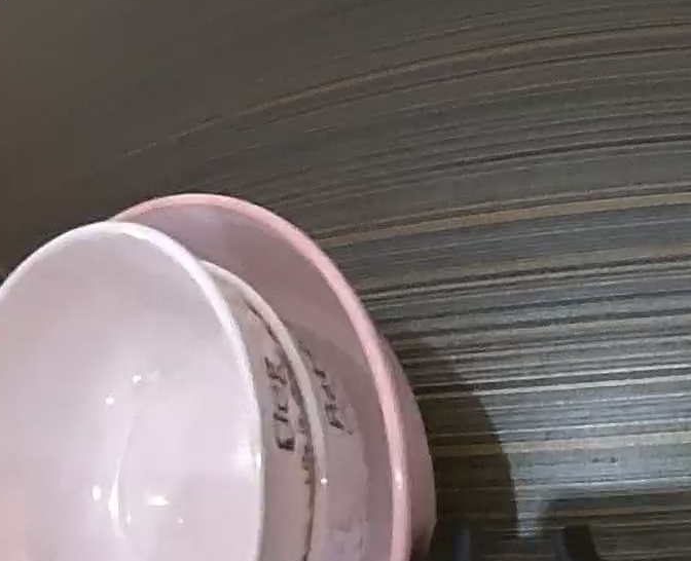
<question>which is deeper point 70,6 or point 495,157</question>
<answer>point 70,6</answer>
<question>Of point 67,9 and point 301,530, which is a longer way from the camera?</question>
<answer>point 67,9</answer>
<question>Checking: how far is point 410,255 from my camera right now?</question>
<answer>about 8.6 inches</answer>
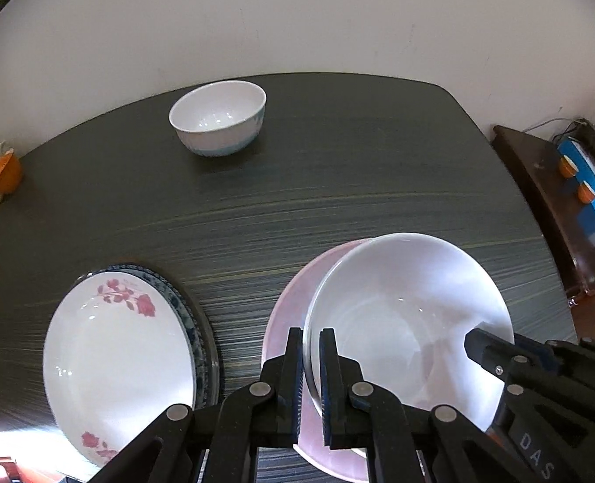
<question>which is deeper point 184,220 or point 168,341</question>
<answer>point 184,220</answer>
<question>Of point 199,380 and point 312,86, which is a longer way from the camera?</question>
<answer>point 312,86</answer>
<question>Checking: how far is point 310,161 from my camera right now?</question>
<answer>about 12.3 inches</answer>
